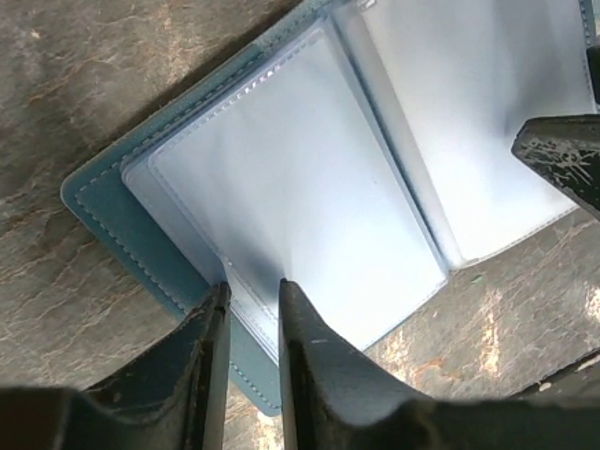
Of the surface at (161,37) and the surface at (309,388), is the latter farther from the camera? (Y/N)
=> N.
From the camera's viewpoint, is the surface at (113,393) closer in than the surface at (444,103)? (Y/N)
=> Y.
For the surface at (467,375) and the surface at (321,203), whose distance to the camera is larger?
=> The surface at (467,375).
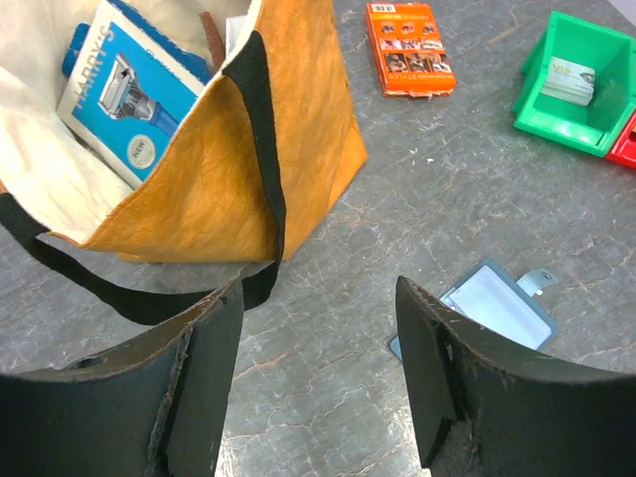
Of the surface at (541,209) and the surface at (34,270), is the latter farther from the camera? (Y/N)
=> N.
From the camera's viewpoint, is the surface at (17,309) closer in than the surface at (199,332)? (Y/N)
=> N.
For the surface at (432,324) and the surface at (13,248), whose distance to the camera is larger?
=> The surface at (13,248).
